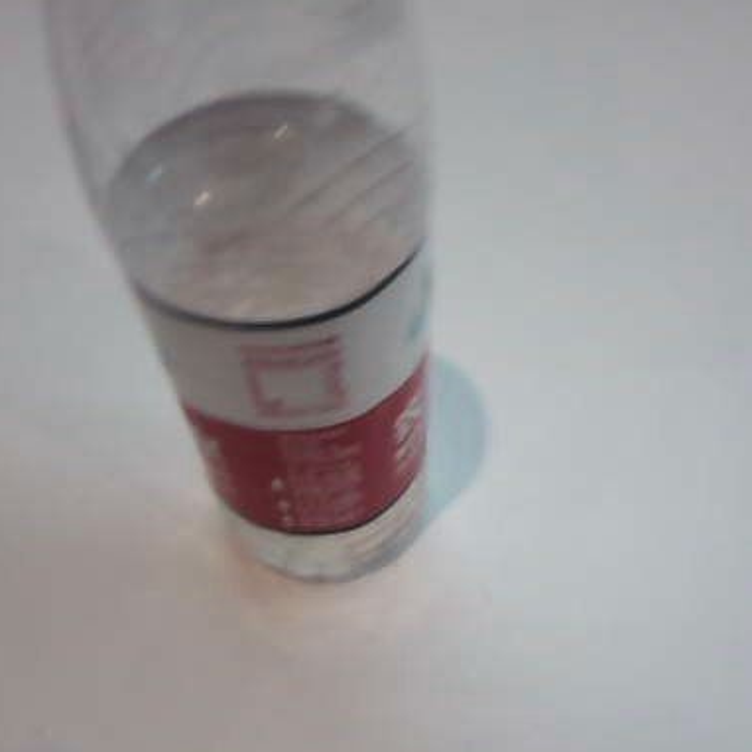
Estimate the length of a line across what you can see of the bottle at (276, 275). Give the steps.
Actual span ~ 5.5 cm
Endpoints: (134, 286), (425, 264)
Span in the image = sqrt((425 - 134)**2 + (286 - 264)**2) = 292 px
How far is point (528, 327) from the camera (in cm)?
31.6
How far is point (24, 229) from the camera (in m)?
0.35
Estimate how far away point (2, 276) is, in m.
0.34
